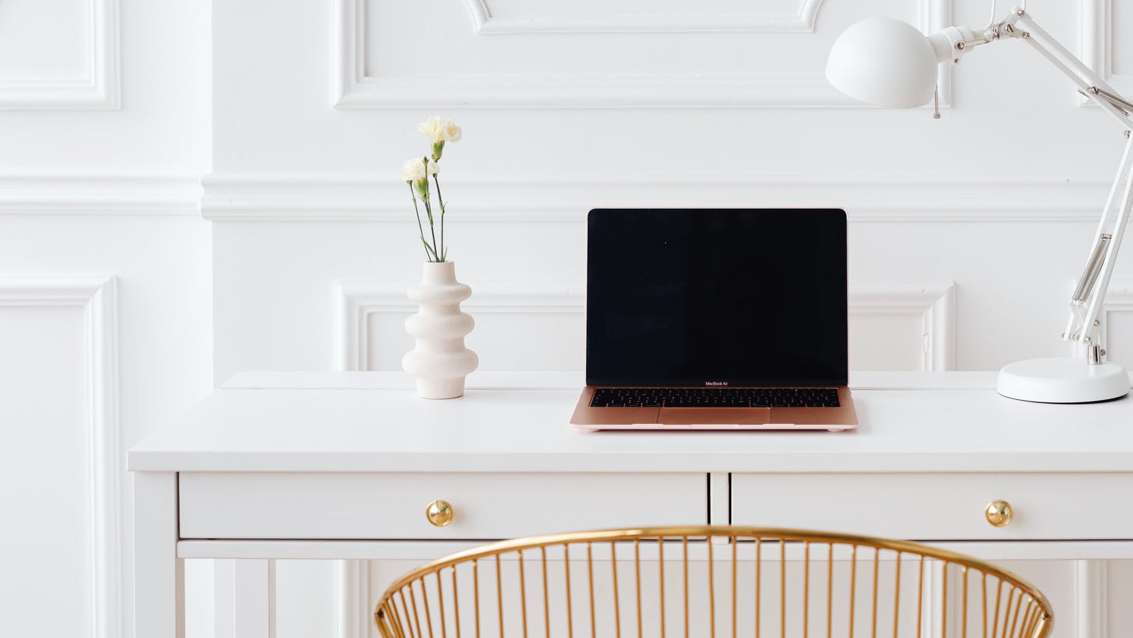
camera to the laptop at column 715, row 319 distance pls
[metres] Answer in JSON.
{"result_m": 1.752}
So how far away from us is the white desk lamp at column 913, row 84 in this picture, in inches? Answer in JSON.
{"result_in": 64.9}
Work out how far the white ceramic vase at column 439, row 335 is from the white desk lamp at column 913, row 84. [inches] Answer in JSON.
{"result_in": 23.9}
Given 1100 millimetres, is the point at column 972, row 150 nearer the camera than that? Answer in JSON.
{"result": false}
